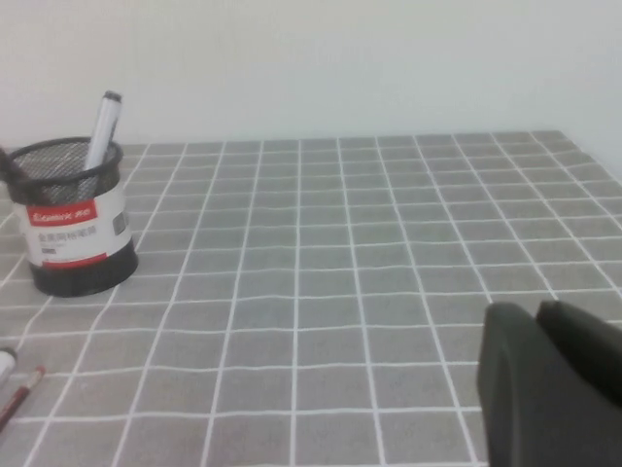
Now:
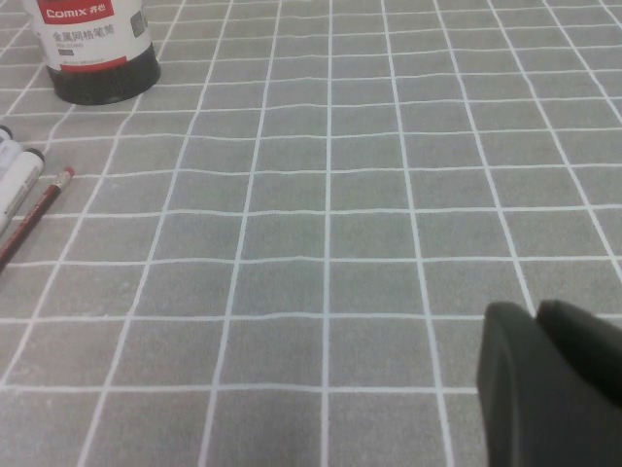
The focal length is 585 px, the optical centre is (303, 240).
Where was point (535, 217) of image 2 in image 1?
hidden
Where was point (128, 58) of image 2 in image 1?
[108, 254]
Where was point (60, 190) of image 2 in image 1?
[29, 391]
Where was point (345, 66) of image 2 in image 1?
[311, 254]
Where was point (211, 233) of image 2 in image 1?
[177, 438]
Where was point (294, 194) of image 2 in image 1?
[262, 392]
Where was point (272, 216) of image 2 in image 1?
[239, 418]
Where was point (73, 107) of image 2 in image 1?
[50, 299]
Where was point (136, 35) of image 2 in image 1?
[117, 233]
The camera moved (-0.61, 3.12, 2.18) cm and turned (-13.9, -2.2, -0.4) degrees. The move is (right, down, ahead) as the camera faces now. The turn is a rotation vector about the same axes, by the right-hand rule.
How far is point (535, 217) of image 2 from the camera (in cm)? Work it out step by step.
In image 1: hidden, so can't triangulate
Depth by eye: about 31.7 cm
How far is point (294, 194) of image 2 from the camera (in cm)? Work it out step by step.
In image 1: (262, 392)
Lens distortion: small
Without the rotation = (262, 392) rotated by (13.9, 2.2, 0.4) degrees = (285, 246)
Shift in y = 246 - 194 = 52 px
Pixels from centre = 246 - 240 = 6 px
Depth = (focal length * move down - pixels from centre * move ahead) / shift = (585 * 3.12 - 6 * 2.18) / 52 = (1825.2 - 13.08) / 52 = 1812.12 / 52 = 34.8 cm
